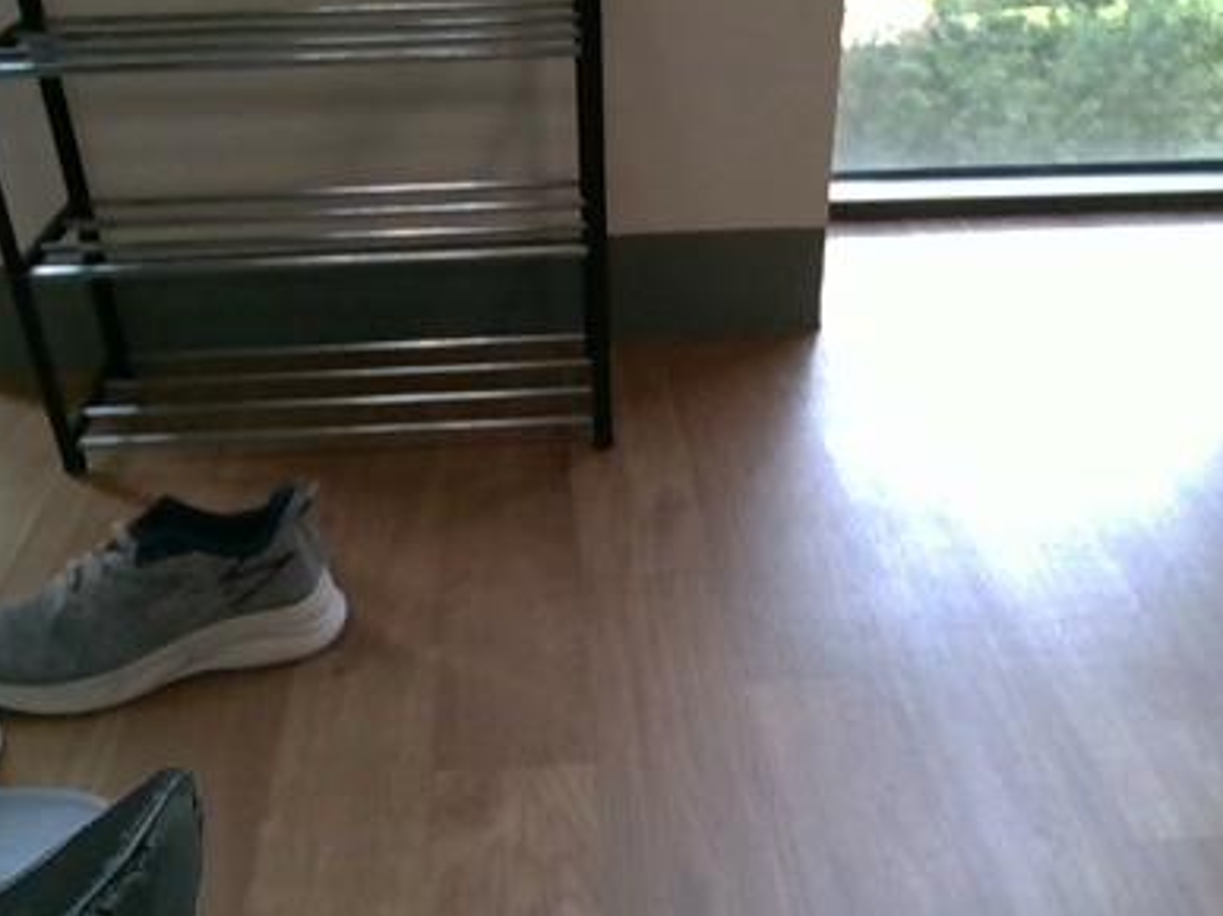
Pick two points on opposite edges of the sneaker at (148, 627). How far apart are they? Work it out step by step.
True size ≈ 11.2 cm
Edges: (123, 526), (162, 683)
Size in pixels = √((162 - 123)² + (683 - 526)²) = 162 px
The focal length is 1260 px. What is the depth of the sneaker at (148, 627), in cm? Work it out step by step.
Distance from the camera = focal length × true size / size in pixels = 1260 × 11.2 / 162 = 87.1 cm
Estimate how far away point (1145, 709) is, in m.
0.866
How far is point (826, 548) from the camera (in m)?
1.030
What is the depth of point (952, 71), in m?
1.734
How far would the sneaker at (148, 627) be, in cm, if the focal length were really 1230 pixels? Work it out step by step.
Distance from the camera = focal length × true size / size in pixels = 1230 × 11.2 / 162 = 85.0 cm
